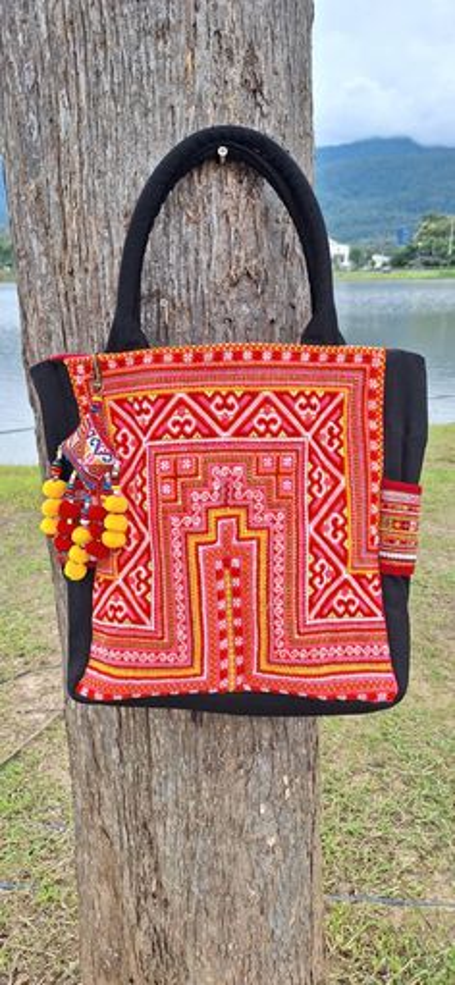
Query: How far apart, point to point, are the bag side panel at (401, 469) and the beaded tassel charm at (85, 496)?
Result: approximately 30.8 cm
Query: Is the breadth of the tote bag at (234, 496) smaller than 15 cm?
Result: no
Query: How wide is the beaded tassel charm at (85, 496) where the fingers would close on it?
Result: approximately 8.0 cm
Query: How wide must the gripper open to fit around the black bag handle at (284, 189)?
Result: approximately 21.6 cm
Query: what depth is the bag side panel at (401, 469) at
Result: approximately 117.4 cm
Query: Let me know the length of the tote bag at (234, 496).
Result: approximately 55.7 cm
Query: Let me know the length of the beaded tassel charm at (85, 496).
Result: approximately 21.5 cm
